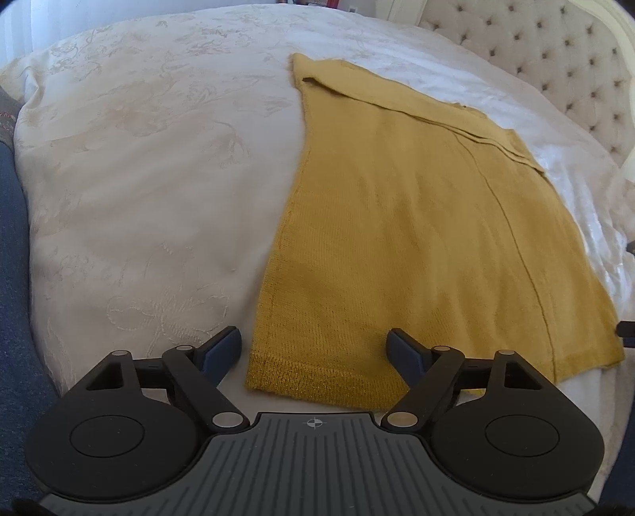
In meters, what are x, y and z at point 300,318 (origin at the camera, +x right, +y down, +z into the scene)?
(-0.007, 0.027, 0.144)

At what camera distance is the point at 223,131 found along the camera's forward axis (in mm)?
216

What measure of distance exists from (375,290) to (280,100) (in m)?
0.223

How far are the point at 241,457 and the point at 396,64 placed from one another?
628 millimetres

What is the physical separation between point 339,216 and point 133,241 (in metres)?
0.125

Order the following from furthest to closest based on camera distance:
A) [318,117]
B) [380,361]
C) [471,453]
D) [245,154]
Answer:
[318,117] → [245,154] → [380,361] → [471,453]

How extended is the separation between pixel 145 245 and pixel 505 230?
0.911 feet

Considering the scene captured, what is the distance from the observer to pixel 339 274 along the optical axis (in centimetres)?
15.9

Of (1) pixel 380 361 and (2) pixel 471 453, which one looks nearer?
(2) pixel 471 453

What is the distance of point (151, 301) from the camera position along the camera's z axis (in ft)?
0.429

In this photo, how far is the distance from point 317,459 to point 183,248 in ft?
0.439

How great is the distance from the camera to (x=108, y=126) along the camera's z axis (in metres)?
0.195

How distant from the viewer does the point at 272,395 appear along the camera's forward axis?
125mm

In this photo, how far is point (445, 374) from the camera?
3.14 inches

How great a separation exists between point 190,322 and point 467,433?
0.404 feet

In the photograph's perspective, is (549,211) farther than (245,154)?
Yes

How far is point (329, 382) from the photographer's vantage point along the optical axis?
131 millimetres

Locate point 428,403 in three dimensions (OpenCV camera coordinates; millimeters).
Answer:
(29, 36, 66)

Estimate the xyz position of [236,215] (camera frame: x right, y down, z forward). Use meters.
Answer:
(-0.047, -0.030, 0.171)

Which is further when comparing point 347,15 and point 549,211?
point 347,15

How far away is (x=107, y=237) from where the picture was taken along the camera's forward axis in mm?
142

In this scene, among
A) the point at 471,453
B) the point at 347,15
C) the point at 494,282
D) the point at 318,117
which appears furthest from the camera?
the point at 347,15

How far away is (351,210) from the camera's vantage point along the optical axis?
0.188 m
